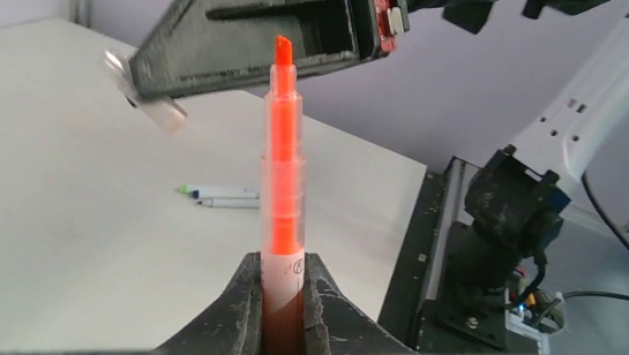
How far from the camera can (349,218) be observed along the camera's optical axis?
23.83 inches

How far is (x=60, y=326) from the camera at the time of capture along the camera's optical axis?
36.3 centimetres

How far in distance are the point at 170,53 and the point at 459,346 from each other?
1.320 ft

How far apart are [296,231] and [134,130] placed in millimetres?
586

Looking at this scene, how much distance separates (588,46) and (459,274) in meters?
0.405

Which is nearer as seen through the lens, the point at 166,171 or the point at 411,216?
the point at 166,171

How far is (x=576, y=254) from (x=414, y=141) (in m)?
0.296

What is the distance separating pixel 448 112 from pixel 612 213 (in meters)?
0.302

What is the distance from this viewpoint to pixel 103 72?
2.460 ft

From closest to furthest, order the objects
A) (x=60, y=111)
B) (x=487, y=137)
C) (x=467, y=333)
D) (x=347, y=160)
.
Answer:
(x=467, y=333), (x=60, y=111), (x=347, y=160), (x=487, y=137)

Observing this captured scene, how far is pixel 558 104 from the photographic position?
0.475 metres

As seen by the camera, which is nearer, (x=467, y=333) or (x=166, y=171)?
(x=467, y=333)

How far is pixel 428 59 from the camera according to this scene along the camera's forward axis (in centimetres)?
78.4

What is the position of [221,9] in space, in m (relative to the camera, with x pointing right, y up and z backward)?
(-0.033, 0.058, -0.173)

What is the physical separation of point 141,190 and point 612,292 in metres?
0.589

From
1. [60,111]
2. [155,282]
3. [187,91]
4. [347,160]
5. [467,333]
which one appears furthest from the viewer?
[347,160]

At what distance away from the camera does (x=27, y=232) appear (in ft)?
1.423

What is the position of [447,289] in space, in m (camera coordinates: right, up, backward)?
(0.138, -0.118, -0.517)

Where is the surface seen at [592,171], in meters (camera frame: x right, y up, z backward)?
(0.426, 0.009, -0.779)

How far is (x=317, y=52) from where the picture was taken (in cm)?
19.4

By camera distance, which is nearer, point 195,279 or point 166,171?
point 195,279

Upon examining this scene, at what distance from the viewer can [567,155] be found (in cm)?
46.0

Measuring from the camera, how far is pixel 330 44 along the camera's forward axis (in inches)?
7.53
